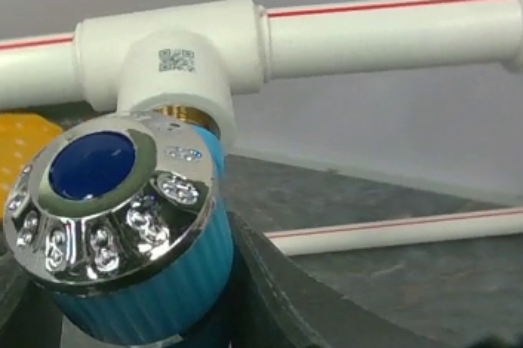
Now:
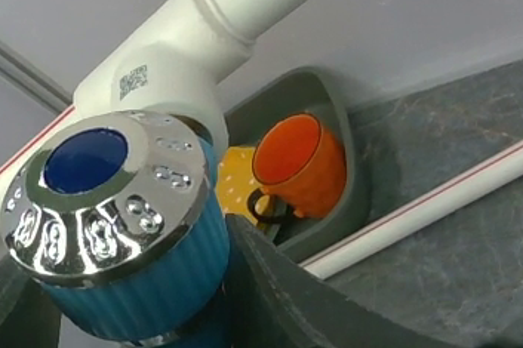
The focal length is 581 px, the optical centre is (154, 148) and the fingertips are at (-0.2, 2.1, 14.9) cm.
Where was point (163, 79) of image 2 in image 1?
[207, 75]
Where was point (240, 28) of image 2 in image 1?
[275, 67]
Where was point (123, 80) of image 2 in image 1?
[164, 53]
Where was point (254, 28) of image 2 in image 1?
[284, 73]
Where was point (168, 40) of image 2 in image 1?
[215, 40]
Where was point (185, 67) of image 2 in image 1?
[222, 74]
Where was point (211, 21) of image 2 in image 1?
[260, 47]
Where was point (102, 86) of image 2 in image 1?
[123, 42]
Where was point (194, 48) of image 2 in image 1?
[236, 62]
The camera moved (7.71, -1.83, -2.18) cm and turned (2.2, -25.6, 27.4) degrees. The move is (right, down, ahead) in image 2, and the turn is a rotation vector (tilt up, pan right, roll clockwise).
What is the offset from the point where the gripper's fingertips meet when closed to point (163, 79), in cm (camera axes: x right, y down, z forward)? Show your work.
Match in image 1: (207, 75)
Lens distortion: small
With the camera's turn undone = (207, 75) rotated by (-2.2, 25.6, -27.4) degrees = (445, 3)
Parallax in x = 445 - 163 = 282 px
Pixels from centre = 445 - 154 = 291 px
Depth = (focal length * move right - pixels from centre * move ahead) / parallax = (581 * 7.71 - 291 * (-2.18)) / 282 = (4479.51 - (-634.38)) / 282 = 5113.89 / 282 = 18.1 cm
Right of the camera = (x - centre x) * depth / focal length = (163 - 154) * 18.1 / 581 = 0.3 cm
Down from the camera = (y - centre y) * depth / focal length = (79 - 148) * 18.1 / 581 = -2.1 cm
Offset = (right, down, depth) - fingertips = (0.3, -2.1, 18.1) - (-0.2, 2.1, 14.9) = (0.5, -4.2, 3.2) cm
Between the fingers? no
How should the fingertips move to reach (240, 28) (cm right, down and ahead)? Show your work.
Match in image 1: (275, 67)
Lens distortion: small
With the camera's turn undone = (275, 67) rotated by (-2.2, 25.6, -27.4) degrees = (521, -50)
Parallax in x = 521 - 240 = 281 px
Pixels from centre = 521 - 154 = 367 px
Depth = (focal length * move right - pixels from centre * move ahead) / parallax = (581 * 7.71 - 367 * (-2.18)) / 281 = (4479.51 - (-800.06)) / 281 = 5279.57 / 281 = 18.8 cm
Right of the camera = (x - centre x) * depth / focal length = (240 - 154) * 18.8 / 581 = 2.8 cm
Down from the camera = (y - centre y) * depth / focal length = (28 - 148) * 18.8 / 581 = -3.9 cm
Offset = (right, down, depth) - fingertips = (2.8, -3.9, 18.8) - (-0.2, 2.1, 14.9) = (3.0, -6.0, 3.9) cm
Between the fingers? no
